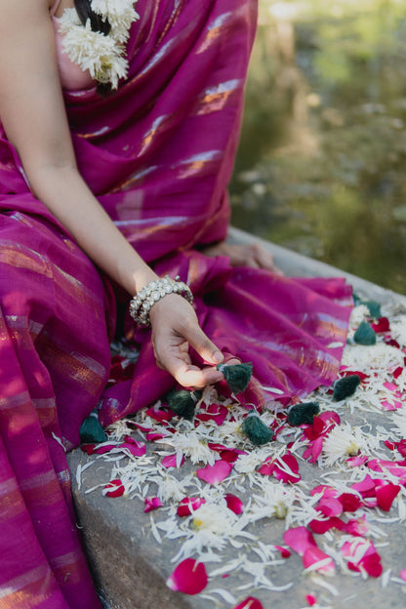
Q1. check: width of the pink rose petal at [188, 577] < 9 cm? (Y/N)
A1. Y

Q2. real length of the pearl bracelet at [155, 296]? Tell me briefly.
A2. Roughly 7.2 cm at its longest.

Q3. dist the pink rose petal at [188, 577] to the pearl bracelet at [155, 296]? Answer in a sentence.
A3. The distance is about 33.8 cm.

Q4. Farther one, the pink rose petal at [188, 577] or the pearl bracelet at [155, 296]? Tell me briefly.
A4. the pearl bracelet

